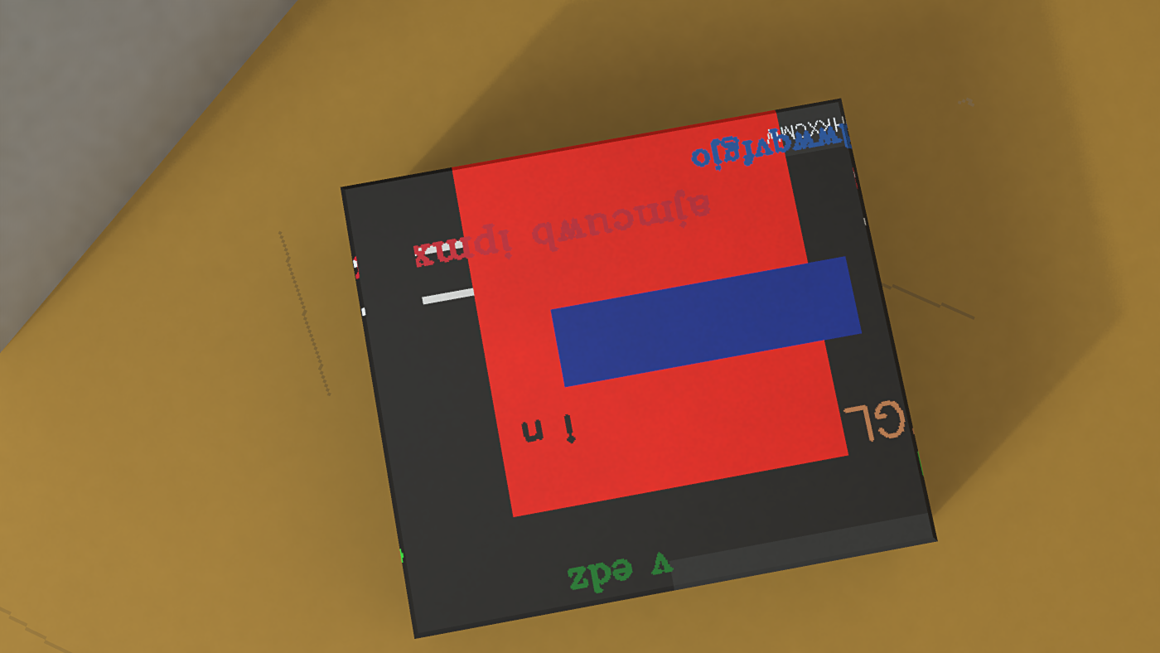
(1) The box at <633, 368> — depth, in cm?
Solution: 26.3 centimetres
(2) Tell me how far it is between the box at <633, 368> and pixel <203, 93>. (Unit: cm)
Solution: 9.6 centimetres
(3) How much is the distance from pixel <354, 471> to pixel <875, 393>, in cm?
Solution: 9.2 centimetres
